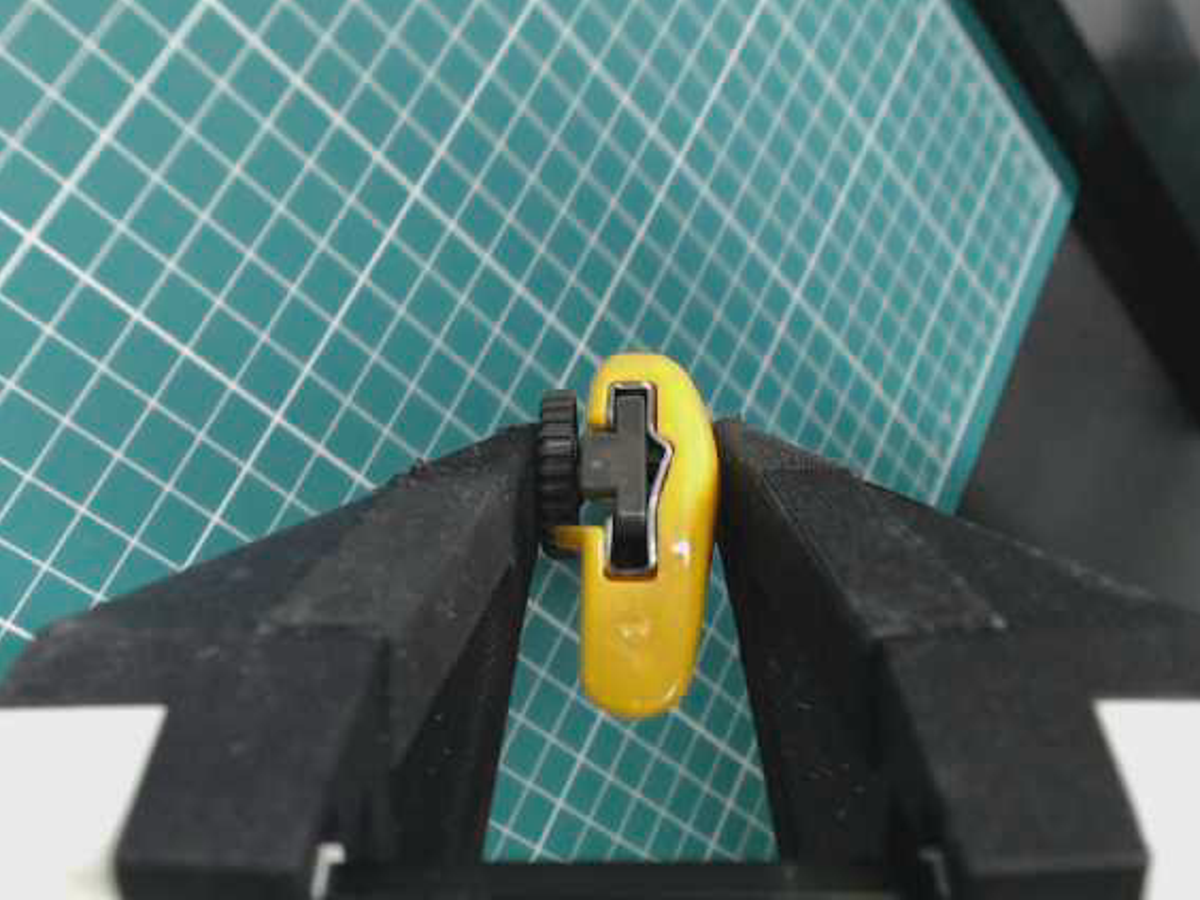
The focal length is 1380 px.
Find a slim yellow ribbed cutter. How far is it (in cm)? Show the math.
Location: (645, 454)
Edge pixels: (629, 354), (629, 715)
Span in the image = 715 − 354 = 361 px
Real span ≈ 3.8 cm
Depth = focal length × real span / span in the image = 1380 × 3.8 / 361 = 14.5 cm
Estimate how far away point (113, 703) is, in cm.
7.6
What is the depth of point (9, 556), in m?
0.188
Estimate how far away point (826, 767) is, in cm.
11.2
